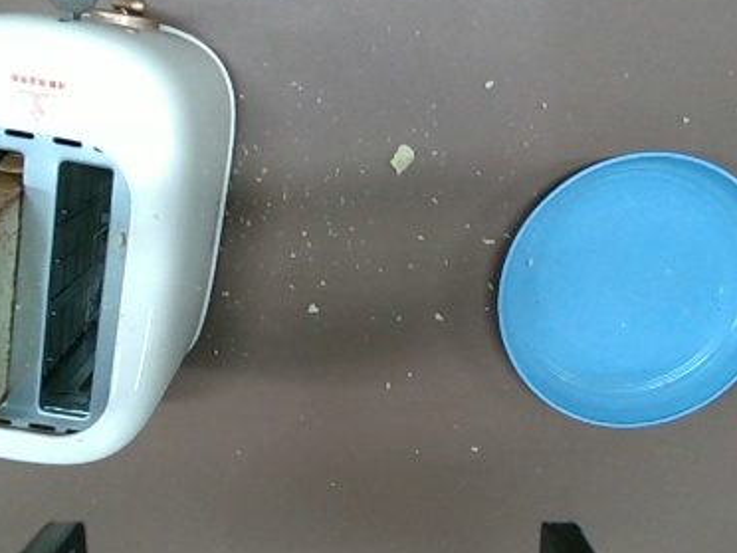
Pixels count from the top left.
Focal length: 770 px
For this image, is the toaster less than 70 cm away from the camera? Answer yes or no.
Answer:
Yes
